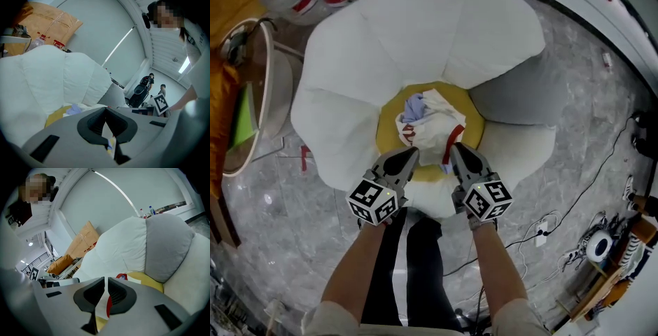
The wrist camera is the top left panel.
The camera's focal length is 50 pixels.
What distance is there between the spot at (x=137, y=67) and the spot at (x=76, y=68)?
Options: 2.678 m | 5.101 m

2.678 m

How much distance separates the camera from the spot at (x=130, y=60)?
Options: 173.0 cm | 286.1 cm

173.0 cm

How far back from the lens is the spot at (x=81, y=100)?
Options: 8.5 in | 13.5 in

13.5 in

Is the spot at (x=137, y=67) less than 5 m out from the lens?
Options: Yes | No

Yes

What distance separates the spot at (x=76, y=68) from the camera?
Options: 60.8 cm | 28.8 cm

28.8 cm

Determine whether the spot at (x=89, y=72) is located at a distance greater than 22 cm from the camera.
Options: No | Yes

Yes

